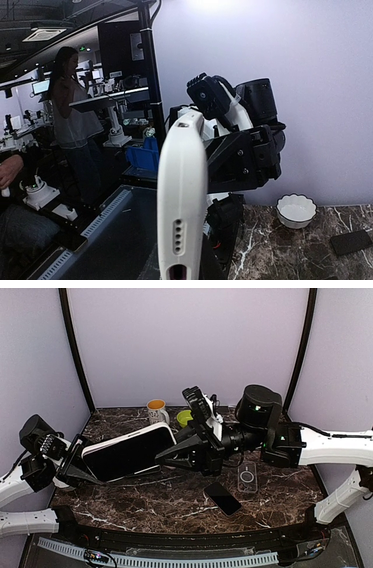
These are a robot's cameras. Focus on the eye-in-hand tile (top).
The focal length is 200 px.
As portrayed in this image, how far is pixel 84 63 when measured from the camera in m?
3.53

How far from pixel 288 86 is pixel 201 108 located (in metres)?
0.42

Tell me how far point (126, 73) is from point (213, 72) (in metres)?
0.36

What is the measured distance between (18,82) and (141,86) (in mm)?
3119

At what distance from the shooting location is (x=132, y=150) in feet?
3.19

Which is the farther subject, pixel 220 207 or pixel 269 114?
pixel 220 207

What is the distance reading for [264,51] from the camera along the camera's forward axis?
50.5 centimetres

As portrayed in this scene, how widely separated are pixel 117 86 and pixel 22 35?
444.7cm

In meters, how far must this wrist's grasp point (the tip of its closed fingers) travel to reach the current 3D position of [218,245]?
0.48

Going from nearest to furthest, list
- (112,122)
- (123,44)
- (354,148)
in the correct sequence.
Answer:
1. (354,148)
2. (123,44)
3. (112,122)

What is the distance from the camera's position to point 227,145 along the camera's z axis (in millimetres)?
199

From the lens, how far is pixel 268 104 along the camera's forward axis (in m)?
0.27

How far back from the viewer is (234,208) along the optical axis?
0.47 meters

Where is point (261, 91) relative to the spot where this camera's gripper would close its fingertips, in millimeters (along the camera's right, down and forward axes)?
(115, -123, 172)

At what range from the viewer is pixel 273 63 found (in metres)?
0.51

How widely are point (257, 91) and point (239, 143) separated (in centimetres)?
11.1

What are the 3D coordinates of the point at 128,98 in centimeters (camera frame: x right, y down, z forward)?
(-22.2, -17.6, 81.5)

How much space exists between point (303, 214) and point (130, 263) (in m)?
0.56

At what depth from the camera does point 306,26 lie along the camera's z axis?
430mm

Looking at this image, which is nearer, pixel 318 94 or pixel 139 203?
pixel 318 94

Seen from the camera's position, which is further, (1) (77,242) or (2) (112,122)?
(2) (112,122)

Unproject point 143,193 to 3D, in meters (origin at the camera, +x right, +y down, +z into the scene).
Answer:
(-0.156, 0.219, 0.792)

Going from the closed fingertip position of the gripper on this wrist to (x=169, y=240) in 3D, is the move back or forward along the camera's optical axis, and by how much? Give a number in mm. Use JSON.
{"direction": "back", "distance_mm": 42}

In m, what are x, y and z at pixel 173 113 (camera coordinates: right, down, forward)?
(-0.021, -0.076, 0.544)

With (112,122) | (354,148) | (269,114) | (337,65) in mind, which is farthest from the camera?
(112,122)

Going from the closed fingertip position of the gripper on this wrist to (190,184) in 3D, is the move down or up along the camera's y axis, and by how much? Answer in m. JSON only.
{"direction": "up", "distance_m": 0.040}

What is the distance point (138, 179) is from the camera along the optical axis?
0.91 metres
